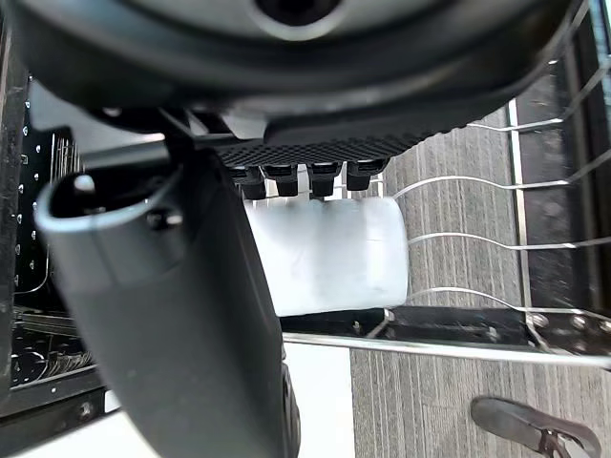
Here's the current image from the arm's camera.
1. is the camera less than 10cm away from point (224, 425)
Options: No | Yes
Yes
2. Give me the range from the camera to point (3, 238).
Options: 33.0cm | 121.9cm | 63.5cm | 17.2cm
17.2cm
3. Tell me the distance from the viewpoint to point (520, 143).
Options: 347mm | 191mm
191mm
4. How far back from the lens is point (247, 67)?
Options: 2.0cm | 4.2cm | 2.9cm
4.2cm
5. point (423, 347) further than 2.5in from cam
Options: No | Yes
Yes
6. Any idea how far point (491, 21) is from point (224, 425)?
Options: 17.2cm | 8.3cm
8.3cm
